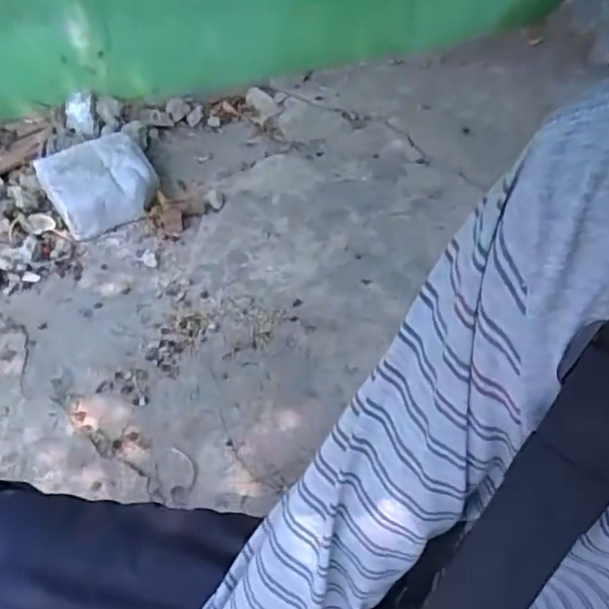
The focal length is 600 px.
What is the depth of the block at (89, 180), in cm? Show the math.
Endpoints: (52, 204), (152, 164)
Physical size ≈ 23.6 cm
Size in pixels = sqrt((152 - 52)^2 + (204 - 164)^2) = 108 px
Depth = focal length * physical size / size in pixels = 600 * 23.6 / 108 = 131.1 cm
